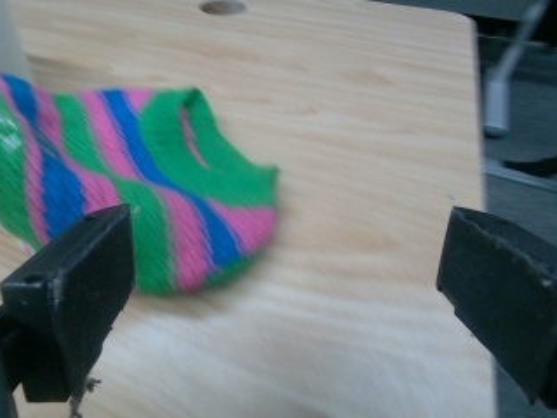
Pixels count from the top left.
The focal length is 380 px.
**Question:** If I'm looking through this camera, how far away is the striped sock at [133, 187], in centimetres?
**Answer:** That's 15.5 cm.

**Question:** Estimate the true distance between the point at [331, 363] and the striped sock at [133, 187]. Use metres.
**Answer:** 0.106 m

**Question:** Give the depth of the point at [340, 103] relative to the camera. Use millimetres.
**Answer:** It's about 275 mm away.

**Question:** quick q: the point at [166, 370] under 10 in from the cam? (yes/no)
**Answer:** yes

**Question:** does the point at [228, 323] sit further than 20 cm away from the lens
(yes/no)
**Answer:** no

